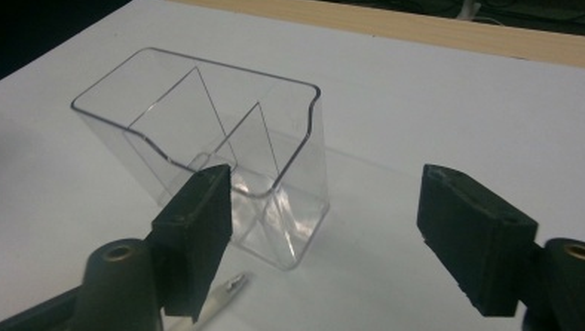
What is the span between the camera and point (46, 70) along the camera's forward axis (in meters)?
0.42

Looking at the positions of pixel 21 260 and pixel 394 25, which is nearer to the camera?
pixel 21 260

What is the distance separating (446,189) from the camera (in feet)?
0.28

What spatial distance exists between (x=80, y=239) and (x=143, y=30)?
321 mm

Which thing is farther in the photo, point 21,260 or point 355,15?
point 355,15

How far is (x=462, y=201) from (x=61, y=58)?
0.52 meters

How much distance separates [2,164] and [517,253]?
40.9 centimetres

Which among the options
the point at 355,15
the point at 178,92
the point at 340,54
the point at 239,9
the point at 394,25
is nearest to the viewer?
the point at 178,92

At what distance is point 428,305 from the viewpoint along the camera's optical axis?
0.593 ft

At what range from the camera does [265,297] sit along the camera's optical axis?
0.643 feet

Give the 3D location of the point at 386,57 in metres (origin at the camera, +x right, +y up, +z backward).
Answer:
(0.097, 0.111, -0.329)

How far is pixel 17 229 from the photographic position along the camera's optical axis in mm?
259

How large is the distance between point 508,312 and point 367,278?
0.13 m

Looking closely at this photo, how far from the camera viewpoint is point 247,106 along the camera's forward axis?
0.20 metres

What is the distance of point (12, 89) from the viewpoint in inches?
15.67

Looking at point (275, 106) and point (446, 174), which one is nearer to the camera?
point (446, 174)

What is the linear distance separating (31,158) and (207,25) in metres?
0.25

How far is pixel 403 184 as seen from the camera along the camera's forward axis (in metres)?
0.23

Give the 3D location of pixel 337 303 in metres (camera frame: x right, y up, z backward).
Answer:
(0.027, -0.081, -0.188)

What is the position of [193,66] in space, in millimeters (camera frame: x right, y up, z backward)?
(-61, 62, -201)

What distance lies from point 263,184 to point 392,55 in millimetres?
198

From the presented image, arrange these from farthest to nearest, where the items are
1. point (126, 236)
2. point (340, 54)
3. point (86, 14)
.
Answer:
point (86, 14) → point (340, 54) → point (126, 236)

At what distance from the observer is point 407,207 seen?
22.0 cm
